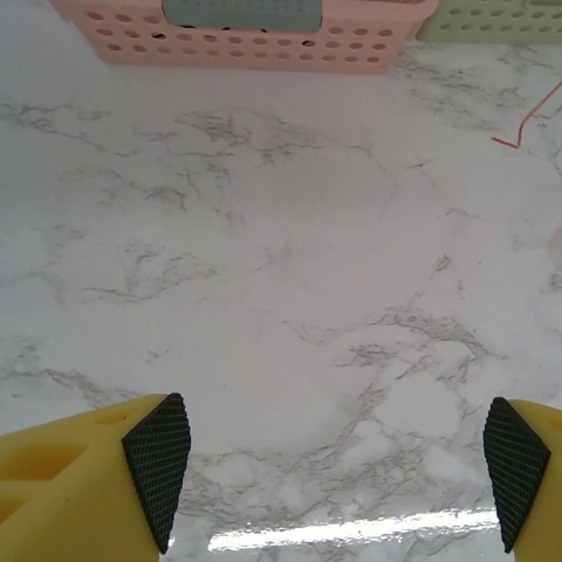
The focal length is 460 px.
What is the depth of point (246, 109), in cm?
30.7
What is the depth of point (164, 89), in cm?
30.1
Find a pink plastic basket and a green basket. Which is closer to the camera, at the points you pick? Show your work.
Pink plastic basket: pixel (361, 38), depth ~ 27.0 cm
Green basket: pixel (516, 22), depth ~ 30.9 cm
Depths: 27.0 < 30.9
Answer: pink plastic basket
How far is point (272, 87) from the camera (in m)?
0.312
